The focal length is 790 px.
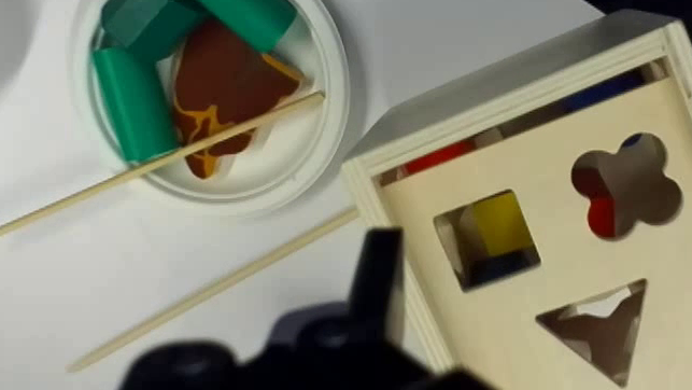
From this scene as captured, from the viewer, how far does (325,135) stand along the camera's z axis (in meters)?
0.42

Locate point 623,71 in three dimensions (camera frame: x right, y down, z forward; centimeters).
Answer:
(10.5, -4.7, 28.6)

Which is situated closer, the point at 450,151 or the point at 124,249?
the point at 450,151

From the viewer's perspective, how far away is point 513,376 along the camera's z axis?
314 millimetres

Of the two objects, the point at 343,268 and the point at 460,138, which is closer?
the point at 460,138

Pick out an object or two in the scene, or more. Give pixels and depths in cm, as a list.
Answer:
- box (516, 85): 29.5 cm
- plate (338, 65): 41.2 cm

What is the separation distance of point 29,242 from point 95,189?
0.216 feet

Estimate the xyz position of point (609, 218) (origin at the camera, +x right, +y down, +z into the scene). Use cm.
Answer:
(10.2, 0.9, 29.6)

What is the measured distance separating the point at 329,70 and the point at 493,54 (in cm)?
8.7

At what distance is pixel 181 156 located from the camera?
43.6cm

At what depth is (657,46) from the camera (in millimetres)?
267

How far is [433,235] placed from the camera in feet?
1.00

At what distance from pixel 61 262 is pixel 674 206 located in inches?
13.81

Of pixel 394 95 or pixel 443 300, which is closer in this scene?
pixel 443 300

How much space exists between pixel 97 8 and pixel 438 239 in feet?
0.78

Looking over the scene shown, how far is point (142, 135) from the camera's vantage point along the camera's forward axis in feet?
1.42

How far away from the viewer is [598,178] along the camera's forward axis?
0.29 meters

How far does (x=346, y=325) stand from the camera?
0.391ft
